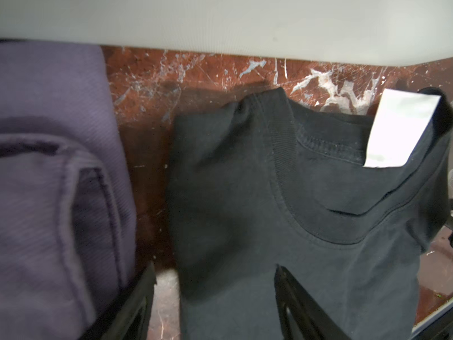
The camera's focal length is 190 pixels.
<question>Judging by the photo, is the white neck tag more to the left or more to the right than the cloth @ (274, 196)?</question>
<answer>right</answer>
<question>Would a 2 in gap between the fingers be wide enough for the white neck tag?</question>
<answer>yep</answer>
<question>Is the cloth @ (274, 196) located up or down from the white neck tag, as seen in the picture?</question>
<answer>down</answer>
